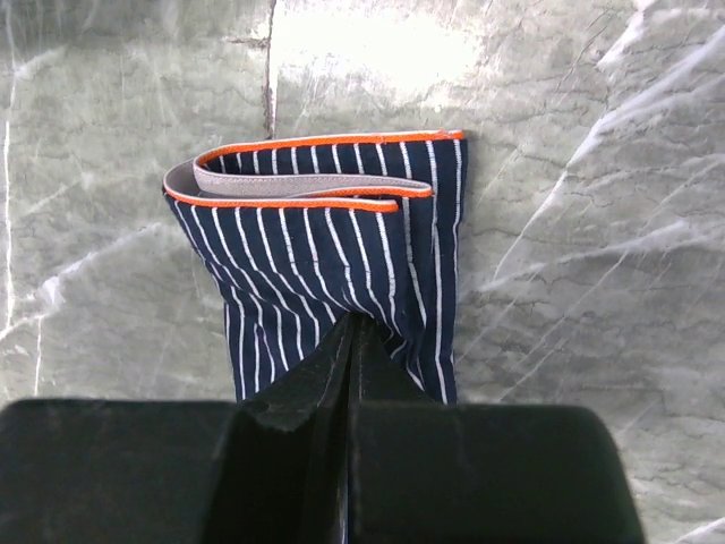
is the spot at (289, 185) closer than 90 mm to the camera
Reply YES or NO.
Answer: NO
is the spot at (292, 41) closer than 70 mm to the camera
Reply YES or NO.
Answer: NO
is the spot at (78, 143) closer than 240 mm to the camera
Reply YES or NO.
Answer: YES
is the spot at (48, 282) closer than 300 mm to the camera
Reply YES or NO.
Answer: YES
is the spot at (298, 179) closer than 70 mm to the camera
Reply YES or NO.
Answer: NO
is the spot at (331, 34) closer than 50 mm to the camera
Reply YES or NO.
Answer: NO
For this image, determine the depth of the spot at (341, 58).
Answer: Around 126 mm.
